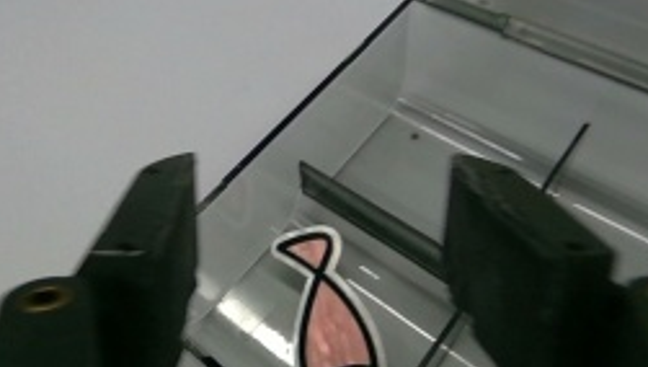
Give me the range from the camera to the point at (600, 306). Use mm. Around 74mm.
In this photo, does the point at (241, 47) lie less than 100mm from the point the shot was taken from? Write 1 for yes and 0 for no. 0
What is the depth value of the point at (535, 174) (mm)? Around 187mm.
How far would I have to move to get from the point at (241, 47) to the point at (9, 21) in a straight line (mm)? Around 122mm.
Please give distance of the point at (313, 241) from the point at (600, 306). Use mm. Around 97mm.
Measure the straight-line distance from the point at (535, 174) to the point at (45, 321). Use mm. Around 161mm.
